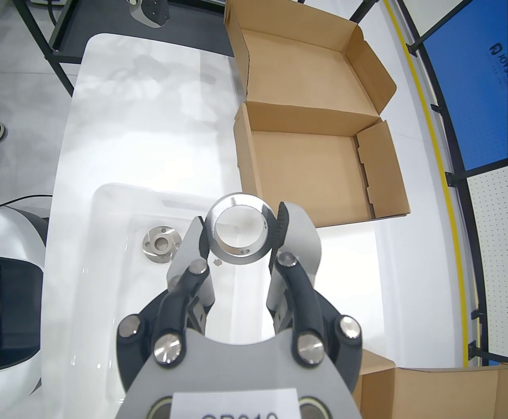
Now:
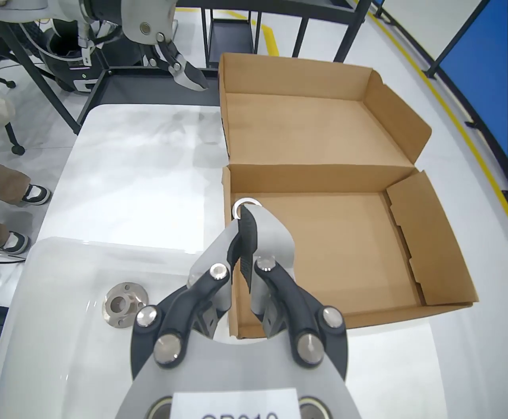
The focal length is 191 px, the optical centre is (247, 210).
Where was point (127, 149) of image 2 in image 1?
[139, 93]
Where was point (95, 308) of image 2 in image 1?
[133, 247]
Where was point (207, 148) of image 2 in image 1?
[221, 104]
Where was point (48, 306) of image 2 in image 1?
[84, 245]
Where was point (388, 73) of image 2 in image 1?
[375, 41]
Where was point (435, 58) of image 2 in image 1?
[420, 36]
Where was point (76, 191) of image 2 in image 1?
[90, 134]
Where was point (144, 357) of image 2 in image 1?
on the gripper
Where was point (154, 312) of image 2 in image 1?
on the gripper
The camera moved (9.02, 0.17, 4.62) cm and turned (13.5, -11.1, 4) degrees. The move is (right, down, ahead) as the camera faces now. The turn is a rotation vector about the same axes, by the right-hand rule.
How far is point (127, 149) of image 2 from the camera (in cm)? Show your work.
Same point in image 1: (139, 93)
Lens distortion: too large to triangulate
Depth ≈ 35.0 cm
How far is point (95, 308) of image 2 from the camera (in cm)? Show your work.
Same point in image 1: (133, 247)
Lens distortion: too large to triangulate
Depth ≈ 24.1 cm
